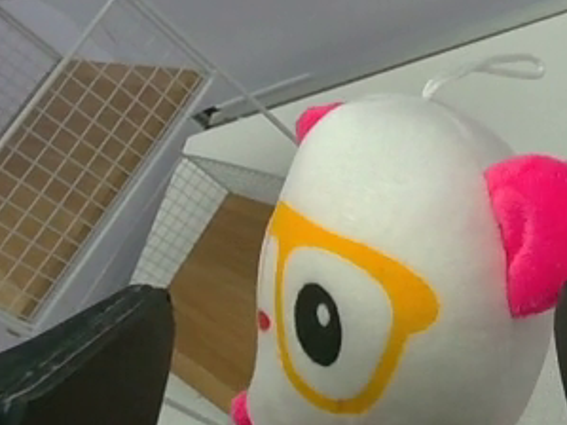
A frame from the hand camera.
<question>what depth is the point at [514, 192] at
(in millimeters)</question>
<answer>161 mm</answer>
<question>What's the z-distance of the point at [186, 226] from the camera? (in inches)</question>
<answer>34.4 in</answer>
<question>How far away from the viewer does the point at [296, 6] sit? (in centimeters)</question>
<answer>80.9 cm</answer>
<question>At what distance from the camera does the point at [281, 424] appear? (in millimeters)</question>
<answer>205 mm</answer>
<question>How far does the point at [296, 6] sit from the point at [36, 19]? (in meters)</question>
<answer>0.321 m</answer>
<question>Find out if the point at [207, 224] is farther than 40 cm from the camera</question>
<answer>yep</answer>
